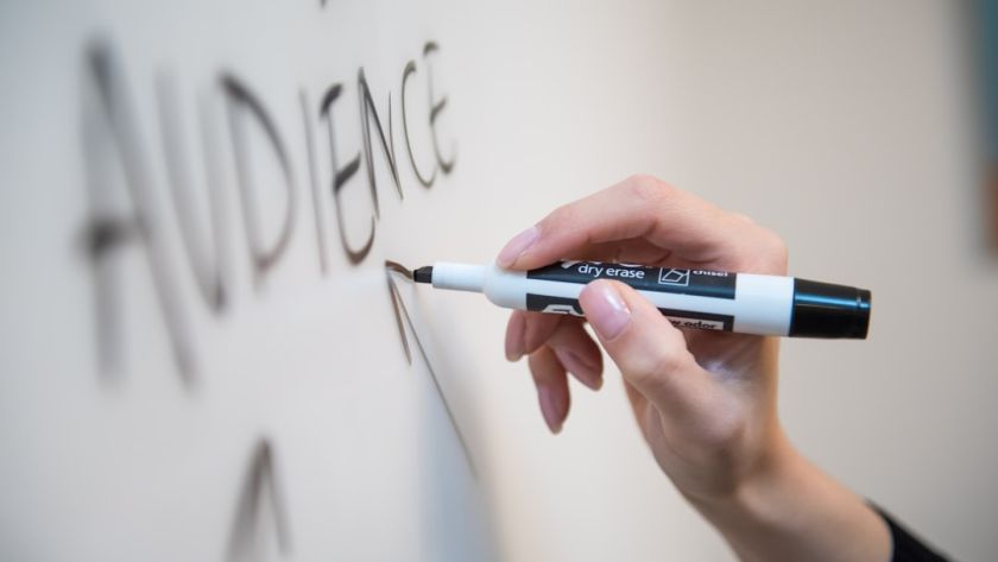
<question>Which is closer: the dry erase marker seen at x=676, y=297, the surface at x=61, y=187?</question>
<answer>The surface at x=61, y=187 is nearer.</answer>
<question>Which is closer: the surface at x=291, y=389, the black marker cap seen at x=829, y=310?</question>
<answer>The surface at x=291, y=389 is nearer.</answer>
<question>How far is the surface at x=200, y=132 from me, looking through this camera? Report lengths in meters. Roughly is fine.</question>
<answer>0.13 m from the camera.</answer>
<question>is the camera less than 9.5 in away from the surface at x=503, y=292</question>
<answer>Yes.</answer>
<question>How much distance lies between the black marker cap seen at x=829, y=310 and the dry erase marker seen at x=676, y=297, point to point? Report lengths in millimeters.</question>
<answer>My estimate is 40 mm.</answer>
